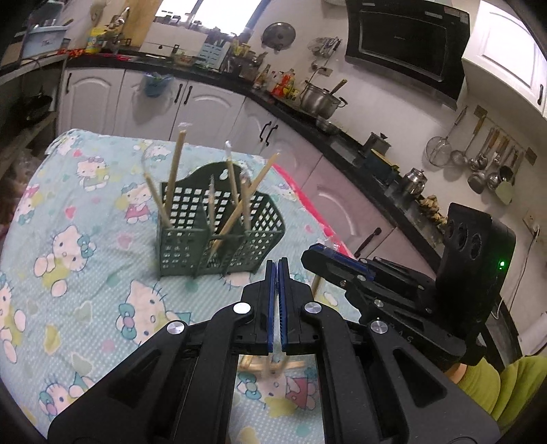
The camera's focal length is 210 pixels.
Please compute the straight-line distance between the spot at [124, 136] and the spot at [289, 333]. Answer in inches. approx 57.6 inches
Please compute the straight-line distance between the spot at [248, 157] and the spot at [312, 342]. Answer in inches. approx 28.8 inches
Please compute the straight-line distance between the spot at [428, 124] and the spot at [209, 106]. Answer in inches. approx 51.8 inches
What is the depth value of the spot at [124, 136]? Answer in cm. Looks like 102.3 centimetres.
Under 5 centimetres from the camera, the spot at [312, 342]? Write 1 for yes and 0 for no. 0
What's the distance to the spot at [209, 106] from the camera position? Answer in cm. The spot at [209, 106] sits about 117.2 centimetres away.
